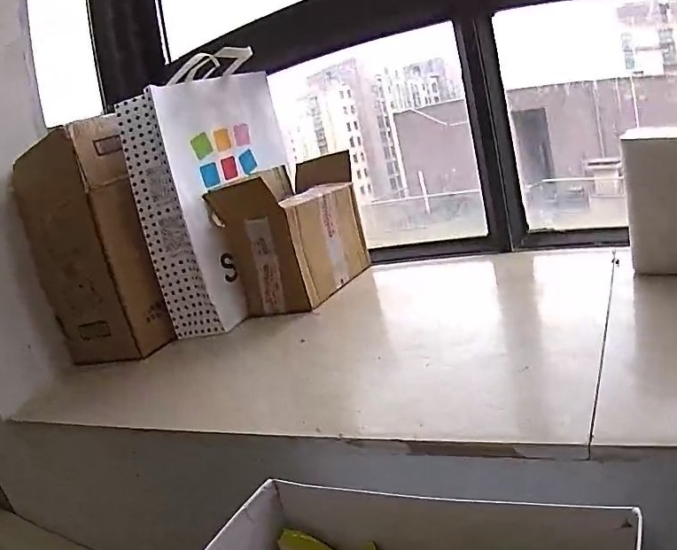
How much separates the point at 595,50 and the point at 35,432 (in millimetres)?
1041

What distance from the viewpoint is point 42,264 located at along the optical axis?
0.886 meters

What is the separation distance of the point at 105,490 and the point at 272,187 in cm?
47.6

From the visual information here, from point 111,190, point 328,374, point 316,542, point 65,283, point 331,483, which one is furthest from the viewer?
point 65,283

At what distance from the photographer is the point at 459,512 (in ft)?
1.081

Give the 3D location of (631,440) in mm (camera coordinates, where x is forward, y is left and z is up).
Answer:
(318, -198, -108)

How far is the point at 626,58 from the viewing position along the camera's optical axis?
0.722 m

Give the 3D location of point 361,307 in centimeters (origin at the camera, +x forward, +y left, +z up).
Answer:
(76.2, -3.2, -4.6)

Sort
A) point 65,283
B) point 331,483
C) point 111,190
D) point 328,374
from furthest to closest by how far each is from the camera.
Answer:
point 65,283 > point 111,190 > point 328,374 > point 331,483

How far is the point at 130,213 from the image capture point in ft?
2.699

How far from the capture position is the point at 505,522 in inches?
12.32

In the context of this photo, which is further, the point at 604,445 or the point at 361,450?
the point at 361,450

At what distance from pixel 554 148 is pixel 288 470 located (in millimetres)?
651

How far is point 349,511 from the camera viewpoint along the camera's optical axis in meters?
0.379

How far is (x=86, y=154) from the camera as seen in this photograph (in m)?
0.769

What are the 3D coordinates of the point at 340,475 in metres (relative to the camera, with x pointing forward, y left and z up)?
(0.443, 0.001, -0.169)

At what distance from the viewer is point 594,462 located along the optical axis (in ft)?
1.081

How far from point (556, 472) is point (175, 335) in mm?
687

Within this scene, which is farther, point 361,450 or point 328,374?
point 328,374

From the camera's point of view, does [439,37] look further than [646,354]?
Yes

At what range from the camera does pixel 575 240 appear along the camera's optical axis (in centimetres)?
81.4

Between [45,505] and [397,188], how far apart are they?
0.864m

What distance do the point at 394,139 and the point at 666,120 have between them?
459 mm
